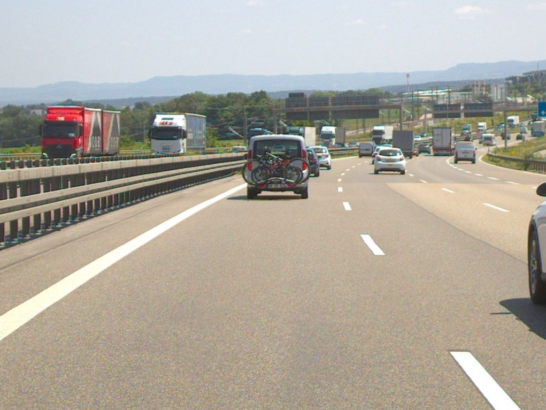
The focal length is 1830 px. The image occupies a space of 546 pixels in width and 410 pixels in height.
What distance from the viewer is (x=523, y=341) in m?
14.6

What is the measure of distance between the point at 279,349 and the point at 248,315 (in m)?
2.69

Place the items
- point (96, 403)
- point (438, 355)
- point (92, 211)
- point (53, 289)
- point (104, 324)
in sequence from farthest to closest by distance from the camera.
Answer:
point (92, 211), point (53, 289), point (104, 324), point (438, 355), point (96, 403)

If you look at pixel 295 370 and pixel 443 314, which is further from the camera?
pixel 443 314

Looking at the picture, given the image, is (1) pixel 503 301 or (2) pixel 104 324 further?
(1) pixel 503 301

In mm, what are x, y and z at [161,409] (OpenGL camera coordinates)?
(-650, -1186, -10750)

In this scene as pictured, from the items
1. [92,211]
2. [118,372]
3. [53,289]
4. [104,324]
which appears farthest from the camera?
[92,211]

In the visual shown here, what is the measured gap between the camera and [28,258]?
24314 mm

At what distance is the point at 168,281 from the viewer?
20.3m

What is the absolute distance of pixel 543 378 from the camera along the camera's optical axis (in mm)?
12285

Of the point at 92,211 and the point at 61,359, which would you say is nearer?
the point at 61,359

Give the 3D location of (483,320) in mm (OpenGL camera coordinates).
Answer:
(1862, -1014, -16211)

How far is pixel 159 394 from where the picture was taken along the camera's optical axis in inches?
450

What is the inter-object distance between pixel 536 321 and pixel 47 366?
16.6 feet

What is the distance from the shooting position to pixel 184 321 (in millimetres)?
15906

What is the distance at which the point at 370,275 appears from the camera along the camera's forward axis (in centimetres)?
2158

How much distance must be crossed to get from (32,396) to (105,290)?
800 cm

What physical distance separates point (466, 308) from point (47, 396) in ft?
22.7

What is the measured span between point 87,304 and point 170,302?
81cm

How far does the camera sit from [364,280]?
68.9 feet

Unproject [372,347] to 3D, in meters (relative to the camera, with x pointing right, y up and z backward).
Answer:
(0.77, -1.09, -14.18)

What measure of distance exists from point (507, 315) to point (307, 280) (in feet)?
13.6

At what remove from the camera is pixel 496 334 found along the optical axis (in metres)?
15.1
